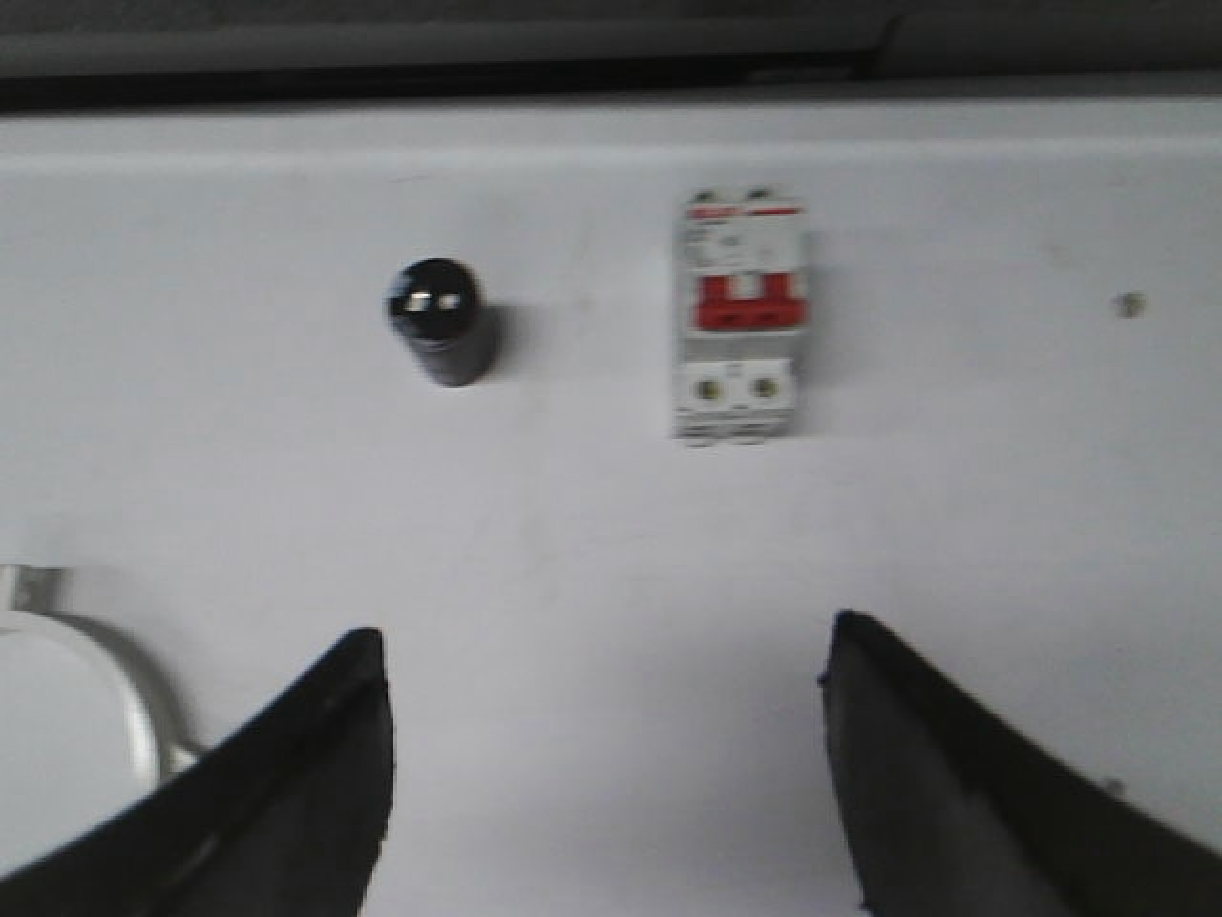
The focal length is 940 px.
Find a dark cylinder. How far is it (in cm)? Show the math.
Position in the image: (440, 314)
Endpoints: (410, 346), (480, 294)
Size in pixels = sqrt((480 - 410)**2 + (346 - 294)**2) = 87 px
Real size ~ 2.8 cm
Distance from the camera = focal length * real size / size in pixels = 940 * 2.8 / 87 = 30.3 cm
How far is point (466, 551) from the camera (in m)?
0.325
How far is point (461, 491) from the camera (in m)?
0.330
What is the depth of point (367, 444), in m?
0.334
